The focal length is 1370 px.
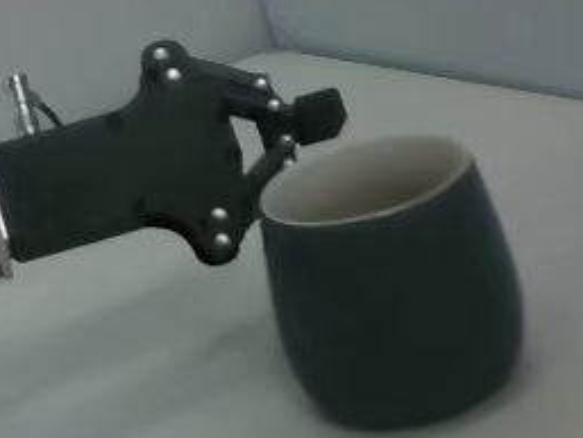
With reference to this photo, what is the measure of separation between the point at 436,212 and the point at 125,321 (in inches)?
8.72

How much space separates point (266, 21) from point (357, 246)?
0.547 m

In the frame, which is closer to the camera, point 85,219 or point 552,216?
point 85,219

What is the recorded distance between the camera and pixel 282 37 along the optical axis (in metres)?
0.992

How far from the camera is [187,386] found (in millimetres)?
583

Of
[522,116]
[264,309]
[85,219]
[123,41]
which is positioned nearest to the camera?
[85,219]

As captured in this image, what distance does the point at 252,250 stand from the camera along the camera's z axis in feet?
2.281

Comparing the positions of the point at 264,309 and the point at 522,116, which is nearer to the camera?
the point at 264,309

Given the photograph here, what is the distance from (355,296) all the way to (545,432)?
0.081 m

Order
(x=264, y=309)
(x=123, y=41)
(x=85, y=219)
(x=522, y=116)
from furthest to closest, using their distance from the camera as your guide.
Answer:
(x=123, y=41) → (x=522, y=116) → (x=264, y=309) → (x=85, y=219)

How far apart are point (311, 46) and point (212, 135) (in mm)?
453

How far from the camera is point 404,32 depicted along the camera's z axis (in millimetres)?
862

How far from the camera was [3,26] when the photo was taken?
92.2 cm

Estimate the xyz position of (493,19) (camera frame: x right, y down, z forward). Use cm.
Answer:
(11.1, -11.0, 78.2)

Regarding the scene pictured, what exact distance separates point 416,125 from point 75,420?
303mm

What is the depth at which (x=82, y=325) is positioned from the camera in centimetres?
66.8

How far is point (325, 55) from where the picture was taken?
3.152ft

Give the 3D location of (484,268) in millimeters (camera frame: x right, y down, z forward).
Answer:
(69, 18, 501)

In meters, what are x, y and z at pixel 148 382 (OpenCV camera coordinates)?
(-0.062, 0.072, 0.595)

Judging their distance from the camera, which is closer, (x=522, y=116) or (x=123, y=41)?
(x=522, y=116)

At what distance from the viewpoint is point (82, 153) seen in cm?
51.0

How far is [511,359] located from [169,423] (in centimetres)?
14.1

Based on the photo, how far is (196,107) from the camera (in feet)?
1.708
